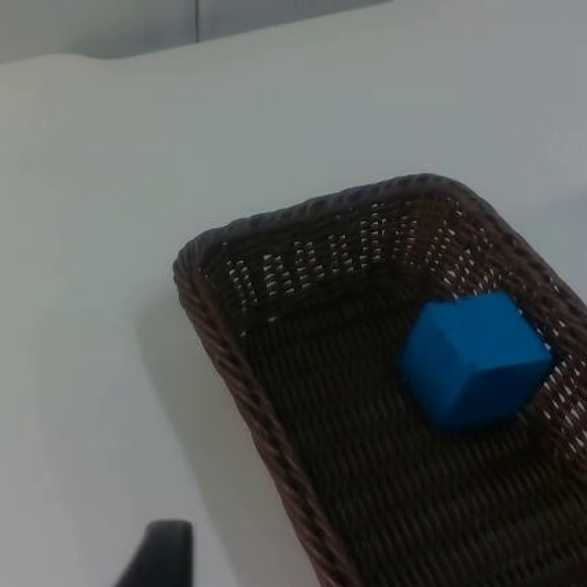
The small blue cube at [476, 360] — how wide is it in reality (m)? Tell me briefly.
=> 0.069 metres or so.
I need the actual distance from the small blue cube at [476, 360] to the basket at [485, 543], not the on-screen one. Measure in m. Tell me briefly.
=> Straight line: 0.092 metres.
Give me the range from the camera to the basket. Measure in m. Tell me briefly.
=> Maybe 0.425 metres.
